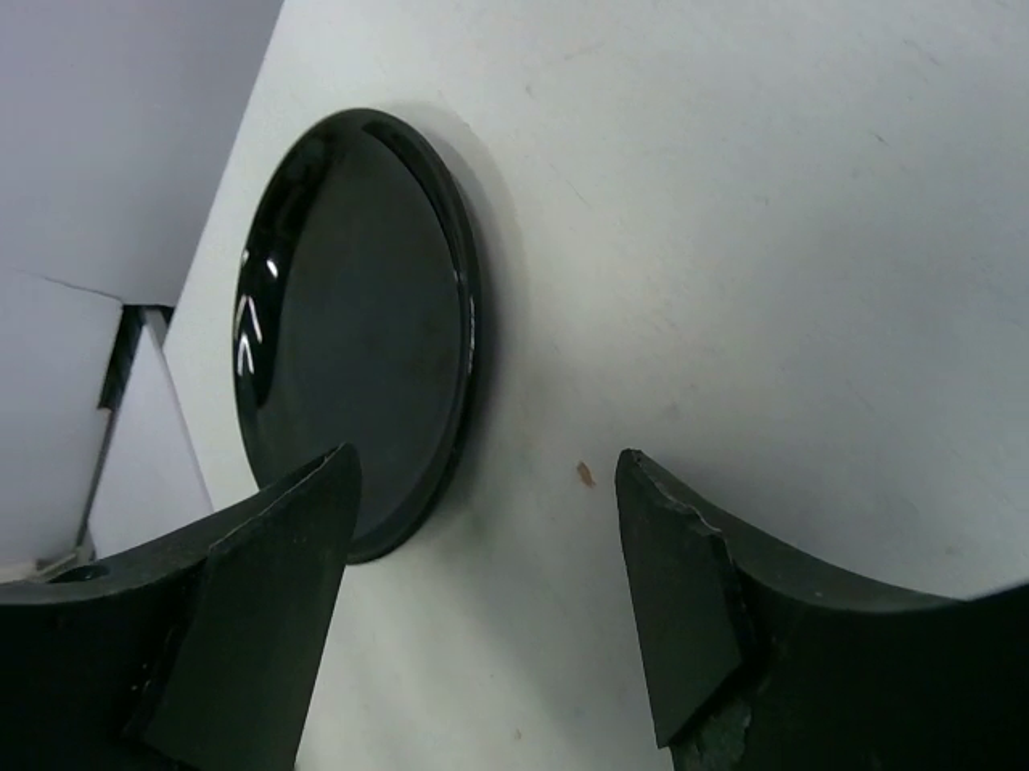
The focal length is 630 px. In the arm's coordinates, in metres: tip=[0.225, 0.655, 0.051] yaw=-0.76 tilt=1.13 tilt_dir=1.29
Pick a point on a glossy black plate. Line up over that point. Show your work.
Glossy black plate: pixel (359, 273)
Where the gripper would land: (552, 461)
Gap right in the image ≈ -0.076 m
Gap up in the image ≈ 0.060 m
Image right, in the arm's axes = (cos(yaw), sin(yaw)) = (cos(-0.76), sin(-0.76)) = (0.725, -0.689)
Image up, in the arm's axes = (-sin(yaw), cos(yaw)) = (0.689, 0.725)
Move = gap right × image right + gap up × image up = -0.076 × (0.725, -0.689) + 0.060 × (0.689, 0.725) = (-0.014, 0.096) m
Target = tip + move = (0.225, 0.655) + (-0.014, 0.096) = (0.211, 0.751) m
Length of the move = √((-0.014)² + 0.096²) = 0.097 m
Already lined up (within 0.02 m)? 0.097 ≥ 0.02, so no
